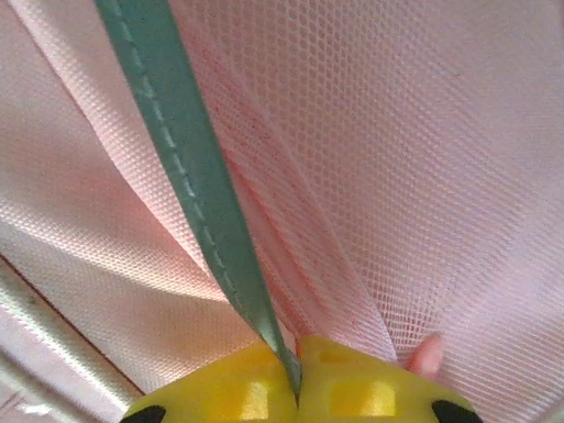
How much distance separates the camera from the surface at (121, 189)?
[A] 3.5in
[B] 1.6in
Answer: A
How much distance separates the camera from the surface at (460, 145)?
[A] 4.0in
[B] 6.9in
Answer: A
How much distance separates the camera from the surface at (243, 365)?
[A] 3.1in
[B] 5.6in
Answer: A
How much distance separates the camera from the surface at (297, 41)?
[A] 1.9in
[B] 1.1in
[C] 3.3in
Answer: C
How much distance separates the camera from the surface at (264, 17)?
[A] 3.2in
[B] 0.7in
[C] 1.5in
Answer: A
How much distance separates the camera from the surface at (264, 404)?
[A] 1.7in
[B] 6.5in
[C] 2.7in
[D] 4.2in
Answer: C
